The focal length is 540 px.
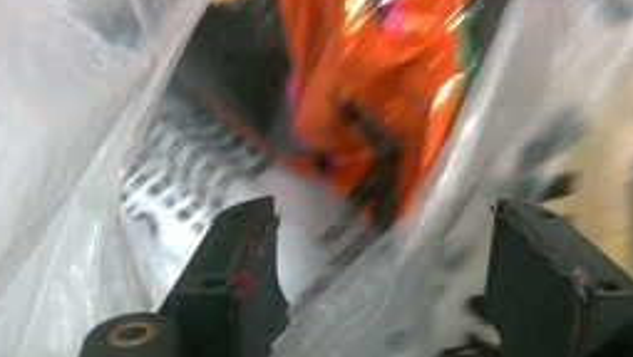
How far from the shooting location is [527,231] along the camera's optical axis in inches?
3.56

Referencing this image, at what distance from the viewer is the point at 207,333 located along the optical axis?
0.075 metres

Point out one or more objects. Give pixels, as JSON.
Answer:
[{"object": "orange packet", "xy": [368, 65]}]

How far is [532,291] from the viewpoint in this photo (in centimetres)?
8.5

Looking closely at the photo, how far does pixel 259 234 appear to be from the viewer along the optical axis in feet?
0.310

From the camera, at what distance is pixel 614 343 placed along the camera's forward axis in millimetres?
72

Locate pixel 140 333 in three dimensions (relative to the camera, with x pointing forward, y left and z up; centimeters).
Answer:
(7.3, 2.4, -2.1)

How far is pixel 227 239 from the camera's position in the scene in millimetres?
91

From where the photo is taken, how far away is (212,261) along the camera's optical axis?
84 mm

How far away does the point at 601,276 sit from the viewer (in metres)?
0.075
